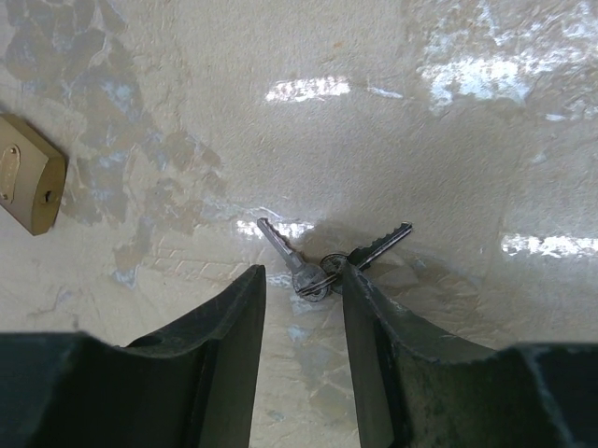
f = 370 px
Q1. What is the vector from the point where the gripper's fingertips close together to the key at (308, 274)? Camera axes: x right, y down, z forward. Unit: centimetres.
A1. 0.2, 0.2, 1.0

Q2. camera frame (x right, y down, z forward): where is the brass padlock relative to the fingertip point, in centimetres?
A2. -15.0, -5.2, 5.1

